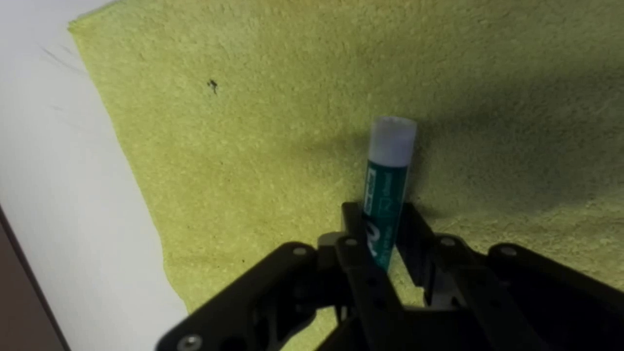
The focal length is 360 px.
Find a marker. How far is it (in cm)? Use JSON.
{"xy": [390, 185], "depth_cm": 15.4}
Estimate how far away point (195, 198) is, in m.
0.216
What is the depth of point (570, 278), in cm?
10.5
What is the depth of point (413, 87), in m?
0.156
